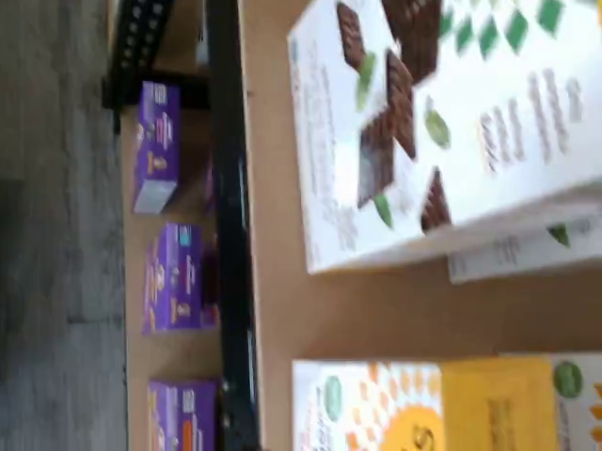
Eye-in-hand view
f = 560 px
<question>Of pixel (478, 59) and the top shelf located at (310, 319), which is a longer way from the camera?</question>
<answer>The top shelf located at (310, 319)</answer>
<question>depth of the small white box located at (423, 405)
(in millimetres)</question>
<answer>Approx. 182 mm</answer>
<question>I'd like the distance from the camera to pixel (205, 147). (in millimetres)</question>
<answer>Approx. 1006 mm</answer>
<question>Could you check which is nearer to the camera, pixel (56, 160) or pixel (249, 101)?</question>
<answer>Pixel (249, 101)</answer>
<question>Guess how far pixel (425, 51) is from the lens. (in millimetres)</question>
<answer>Approx. 204 mm</answer>
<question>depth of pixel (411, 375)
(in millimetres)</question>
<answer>Approx. 190 mm</answer>
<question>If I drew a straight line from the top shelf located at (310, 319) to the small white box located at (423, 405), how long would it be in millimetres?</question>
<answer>Approx. 129 mm</answer>
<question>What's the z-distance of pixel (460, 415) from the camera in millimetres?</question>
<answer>Approx. 174 mm</answer>
